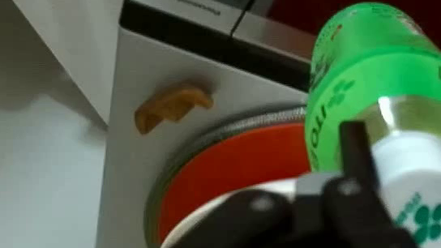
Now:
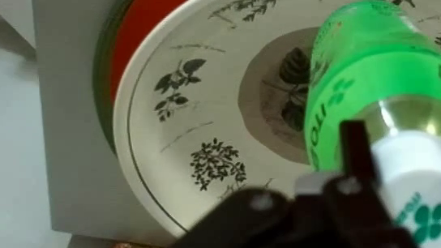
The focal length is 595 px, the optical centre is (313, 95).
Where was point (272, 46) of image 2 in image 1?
hidden
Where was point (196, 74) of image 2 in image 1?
hidden
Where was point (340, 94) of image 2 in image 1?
moved
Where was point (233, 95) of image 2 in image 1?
hidden
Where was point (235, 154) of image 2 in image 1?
out of view
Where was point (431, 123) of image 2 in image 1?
moved
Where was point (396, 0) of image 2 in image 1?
hidden
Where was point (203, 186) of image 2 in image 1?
out of view
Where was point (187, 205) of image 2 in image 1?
out of view
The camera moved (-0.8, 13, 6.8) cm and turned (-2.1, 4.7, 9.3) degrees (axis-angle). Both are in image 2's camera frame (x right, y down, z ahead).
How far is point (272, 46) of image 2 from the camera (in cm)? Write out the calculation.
Same point in image 1: hidden, so can't triangulate
Estimated depth ≈ 45.8 cm
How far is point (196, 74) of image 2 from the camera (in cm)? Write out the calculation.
Same point in image 1: hidden, so can't triangulate
Estimated depth ≈ 46.7 cm
